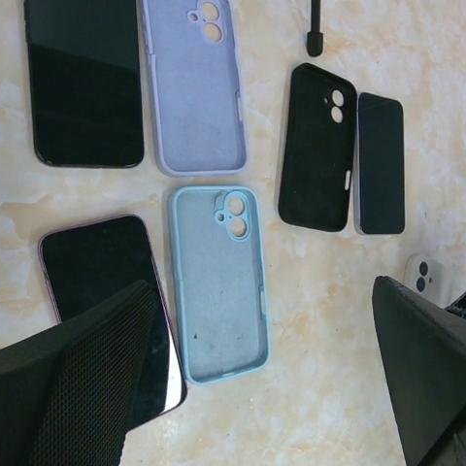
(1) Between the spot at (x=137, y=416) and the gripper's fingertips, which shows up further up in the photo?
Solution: the gripper's fingertips
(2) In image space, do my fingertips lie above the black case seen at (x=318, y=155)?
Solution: no
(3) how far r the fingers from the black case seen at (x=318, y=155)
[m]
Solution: 0.270
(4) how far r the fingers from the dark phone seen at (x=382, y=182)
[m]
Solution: 0.325
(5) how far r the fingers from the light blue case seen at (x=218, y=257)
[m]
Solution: 0.191
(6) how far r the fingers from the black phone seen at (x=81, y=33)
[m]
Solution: 0.239
